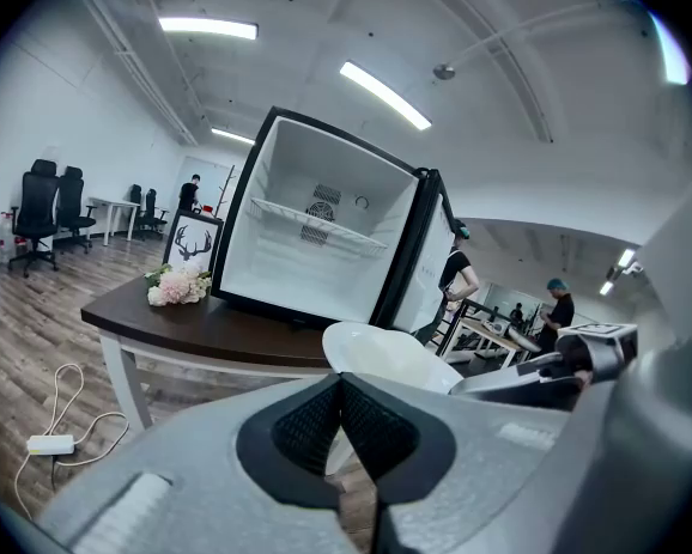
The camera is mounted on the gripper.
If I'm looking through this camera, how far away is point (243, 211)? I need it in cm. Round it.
35 cm
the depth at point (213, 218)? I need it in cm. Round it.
48 cm
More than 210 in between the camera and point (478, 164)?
No
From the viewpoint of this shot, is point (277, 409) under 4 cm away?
No
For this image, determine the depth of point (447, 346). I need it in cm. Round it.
217 cm
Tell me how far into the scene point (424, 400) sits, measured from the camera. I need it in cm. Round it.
7 cm
